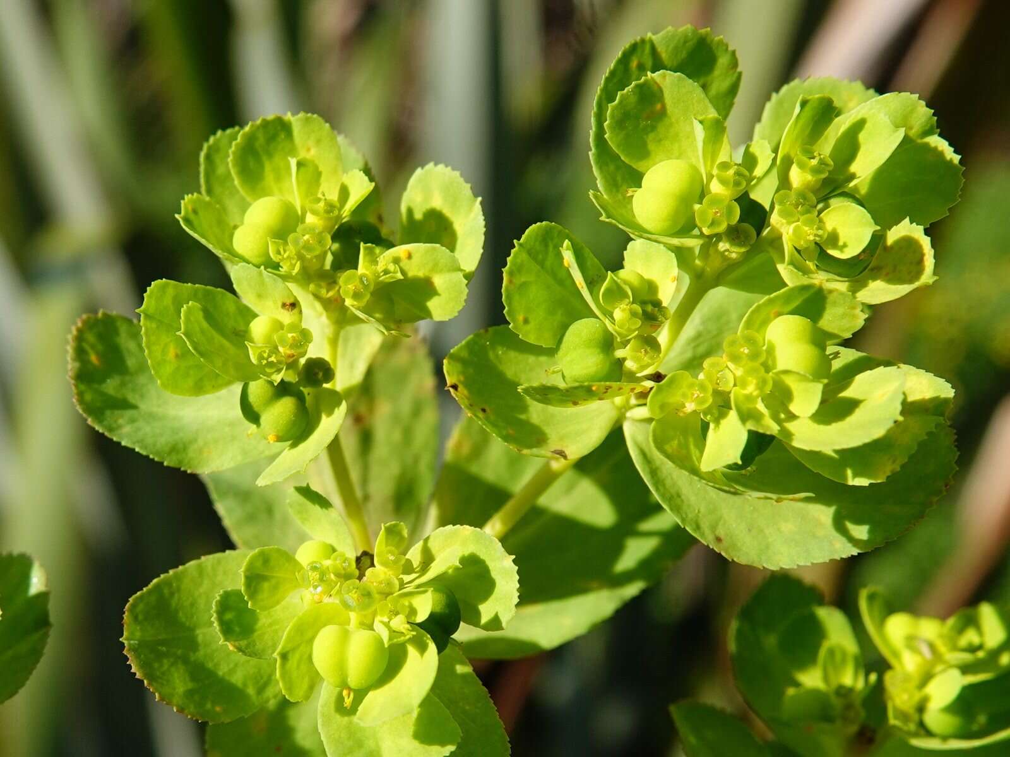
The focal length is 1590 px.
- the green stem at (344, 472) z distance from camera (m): 0.079
